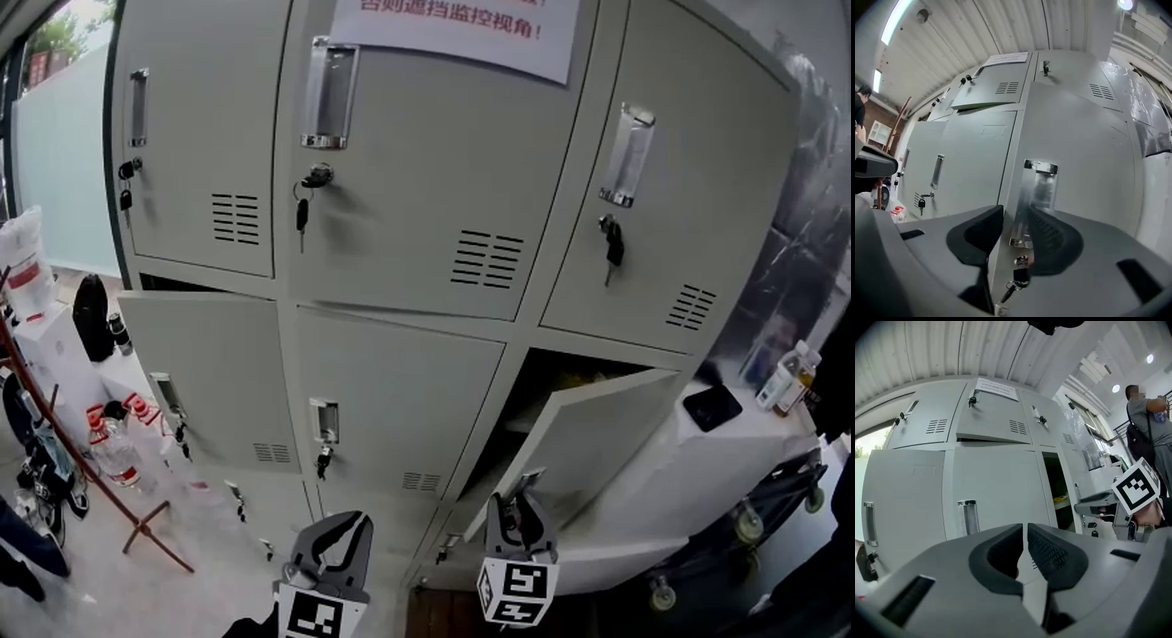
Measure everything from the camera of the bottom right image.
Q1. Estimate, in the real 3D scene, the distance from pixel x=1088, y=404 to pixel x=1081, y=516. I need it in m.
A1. ~6.088 meters

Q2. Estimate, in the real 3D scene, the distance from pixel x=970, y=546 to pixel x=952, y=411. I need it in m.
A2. ~0.429 meters

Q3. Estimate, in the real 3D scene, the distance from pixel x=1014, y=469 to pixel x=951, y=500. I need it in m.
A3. ~0.192 meters

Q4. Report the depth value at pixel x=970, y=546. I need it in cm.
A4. ~6.1 centimeters

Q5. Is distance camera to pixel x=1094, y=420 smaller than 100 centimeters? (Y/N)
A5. N

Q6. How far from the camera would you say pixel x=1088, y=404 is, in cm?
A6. ~313.4 centimeters

